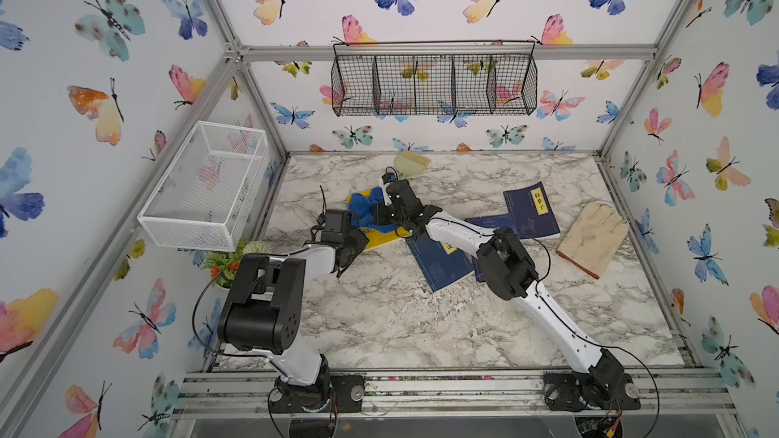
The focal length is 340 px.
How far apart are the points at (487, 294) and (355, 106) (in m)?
0.651
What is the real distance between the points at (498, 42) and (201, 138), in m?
0.801
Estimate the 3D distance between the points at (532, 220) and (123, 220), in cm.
96.2
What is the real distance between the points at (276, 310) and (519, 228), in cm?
73.8
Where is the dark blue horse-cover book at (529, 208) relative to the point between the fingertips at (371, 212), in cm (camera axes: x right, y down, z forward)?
49.7, -1.1, 2.3
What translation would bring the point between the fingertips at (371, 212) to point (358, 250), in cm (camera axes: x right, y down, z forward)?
-0.7, 8.7, -16.3
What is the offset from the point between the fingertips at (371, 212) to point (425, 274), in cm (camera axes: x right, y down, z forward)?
16.9, 16.4, -11.6
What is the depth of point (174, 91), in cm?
77.6
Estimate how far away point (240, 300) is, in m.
0.475
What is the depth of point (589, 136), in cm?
122.3
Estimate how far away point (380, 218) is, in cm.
95.0
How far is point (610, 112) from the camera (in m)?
1.137
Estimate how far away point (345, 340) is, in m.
0.831
